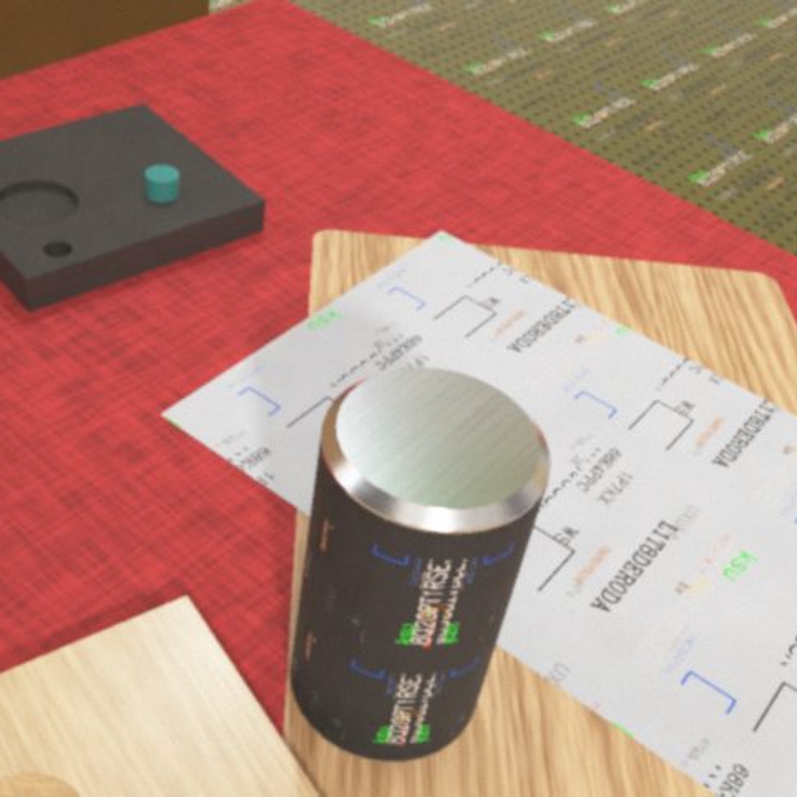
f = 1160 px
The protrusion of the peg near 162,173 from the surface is 1.1 cm.
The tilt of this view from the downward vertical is 49°.
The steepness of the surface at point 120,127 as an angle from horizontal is 0°.
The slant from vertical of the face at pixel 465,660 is 0°.
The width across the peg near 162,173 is 1.7 cm.
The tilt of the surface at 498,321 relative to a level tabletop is 0°.
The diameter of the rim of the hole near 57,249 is 1.3 cm.
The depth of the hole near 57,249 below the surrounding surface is 0.6 cm.
